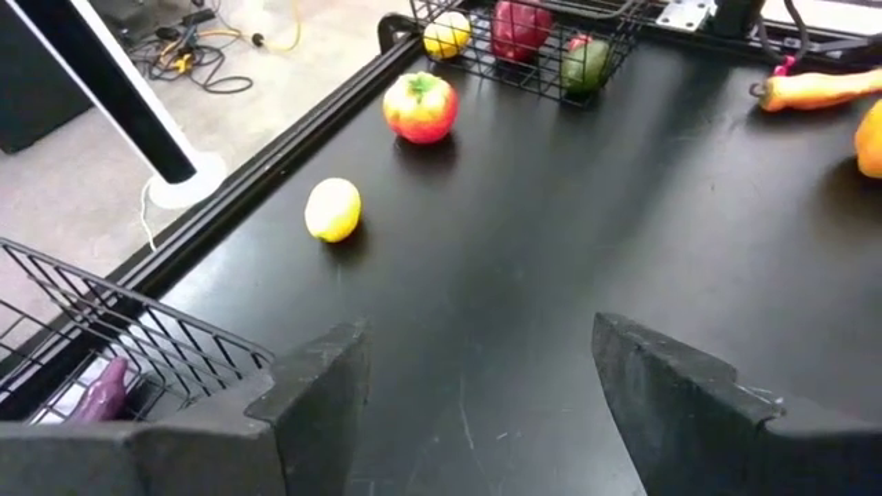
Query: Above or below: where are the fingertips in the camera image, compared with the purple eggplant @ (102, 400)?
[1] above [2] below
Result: 1
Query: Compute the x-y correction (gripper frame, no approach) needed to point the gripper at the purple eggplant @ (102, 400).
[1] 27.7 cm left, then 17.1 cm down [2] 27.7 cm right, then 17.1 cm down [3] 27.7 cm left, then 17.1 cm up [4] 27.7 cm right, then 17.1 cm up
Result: 1
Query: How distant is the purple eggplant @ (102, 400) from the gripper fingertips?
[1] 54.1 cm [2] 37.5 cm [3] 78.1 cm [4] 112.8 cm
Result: 2
